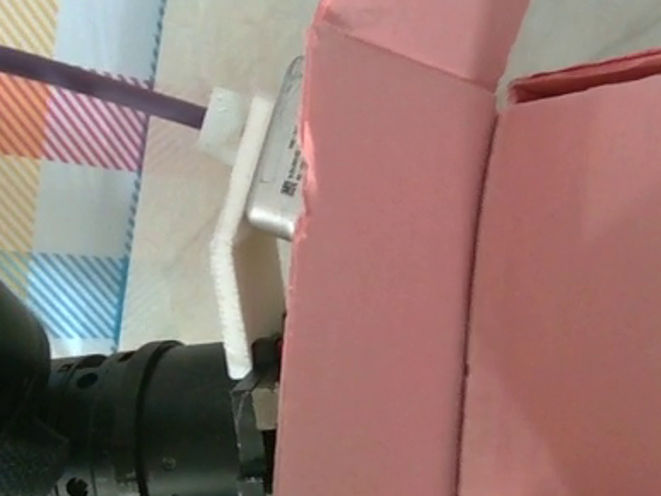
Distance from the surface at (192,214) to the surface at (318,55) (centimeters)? 41.2 cm
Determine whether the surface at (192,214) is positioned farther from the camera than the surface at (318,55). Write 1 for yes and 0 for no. 1
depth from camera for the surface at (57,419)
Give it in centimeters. 17.3 cm
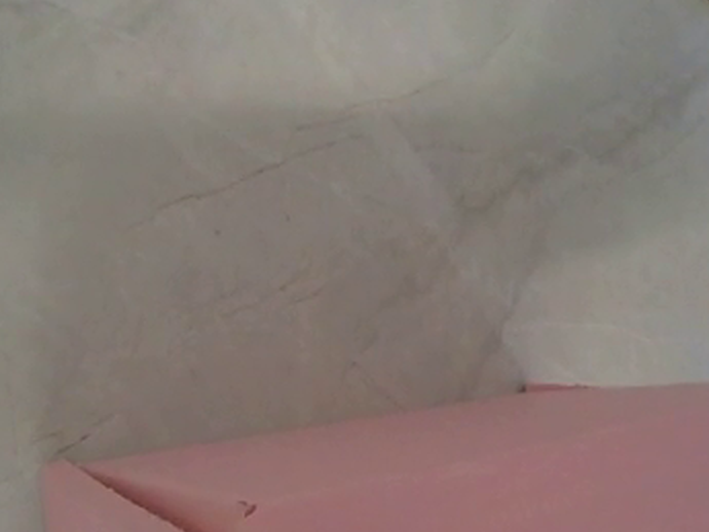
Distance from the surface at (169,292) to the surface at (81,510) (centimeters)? 6.3 cm
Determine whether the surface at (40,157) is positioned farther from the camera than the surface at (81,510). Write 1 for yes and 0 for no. 1
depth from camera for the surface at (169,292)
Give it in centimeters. 20.1 cm
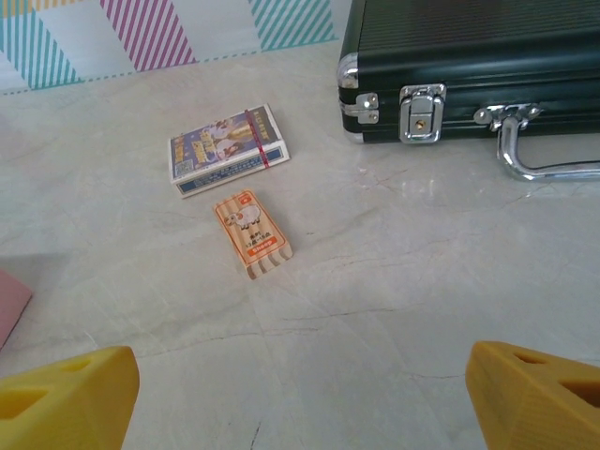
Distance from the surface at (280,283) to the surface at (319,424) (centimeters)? 7.7 cm
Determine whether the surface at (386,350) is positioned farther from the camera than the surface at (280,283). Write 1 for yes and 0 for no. 0
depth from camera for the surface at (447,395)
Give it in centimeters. 15.8 cm
